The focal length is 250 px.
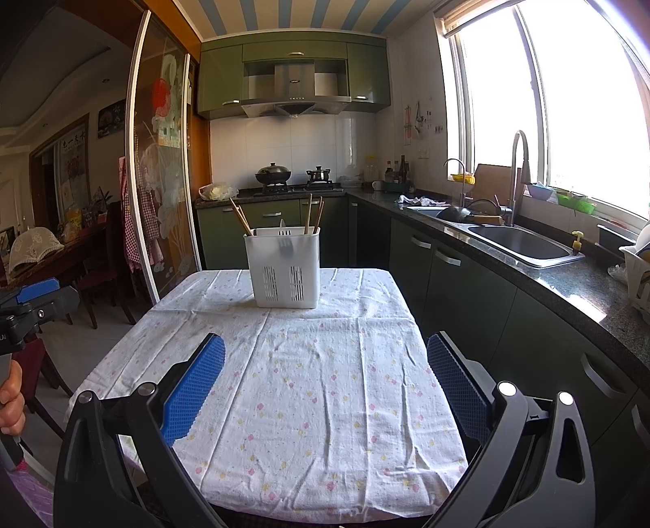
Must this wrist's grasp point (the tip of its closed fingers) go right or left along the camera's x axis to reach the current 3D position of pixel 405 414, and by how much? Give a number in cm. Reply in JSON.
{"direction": "right", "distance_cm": 10.1}

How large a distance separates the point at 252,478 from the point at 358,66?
8.448 feet

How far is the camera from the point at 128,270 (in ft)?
4.769

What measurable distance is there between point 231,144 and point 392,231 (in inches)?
74.55

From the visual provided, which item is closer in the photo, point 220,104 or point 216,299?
point 216,299

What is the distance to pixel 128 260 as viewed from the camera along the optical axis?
4.279 feet

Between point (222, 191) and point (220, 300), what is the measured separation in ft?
5.311

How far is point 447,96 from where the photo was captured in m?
1.242

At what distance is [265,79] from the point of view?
6.354 ft

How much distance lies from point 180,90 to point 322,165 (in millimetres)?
1558

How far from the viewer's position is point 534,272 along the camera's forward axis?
42.8 centimetres

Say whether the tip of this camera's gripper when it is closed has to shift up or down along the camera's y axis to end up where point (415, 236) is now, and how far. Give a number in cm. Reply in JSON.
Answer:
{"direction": "up", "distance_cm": 16.4}

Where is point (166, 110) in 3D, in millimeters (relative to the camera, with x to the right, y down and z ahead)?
(-1051, -1060, 1183)

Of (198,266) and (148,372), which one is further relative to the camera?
(198,266)

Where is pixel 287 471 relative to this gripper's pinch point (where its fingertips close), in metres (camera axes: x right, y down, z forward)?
(-0.039, 0.177, 0.068)

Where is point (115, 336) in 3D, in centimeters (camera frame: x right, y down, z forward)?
(-159.3, 52.5, 137.7)

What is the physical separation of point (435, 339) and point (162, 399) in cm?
11.0

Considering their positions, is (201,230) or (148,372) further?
(201,230)

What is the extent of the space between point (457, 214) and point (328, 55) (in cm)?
186.6

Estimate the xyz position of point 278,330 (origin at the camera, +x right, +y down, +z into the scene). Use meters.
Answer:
(-0.079, 0.111, 0.433)

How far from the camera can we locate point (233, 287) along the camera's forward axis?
614 millimetres

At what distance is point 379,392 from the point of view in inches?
11.81

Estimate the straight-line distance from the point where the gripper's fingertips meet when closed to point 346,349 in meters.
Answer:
0.281

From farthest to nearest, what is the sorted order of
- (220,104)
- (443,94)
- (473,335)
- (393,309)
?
(220,104)
(443,94)
(473,335)
(393,309)

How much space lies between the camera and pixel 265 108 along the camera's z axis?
1837 mm

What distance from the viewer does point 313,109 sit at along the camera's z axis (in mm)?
2021

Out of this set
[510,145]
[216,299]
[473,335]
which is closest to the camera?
[216,299]
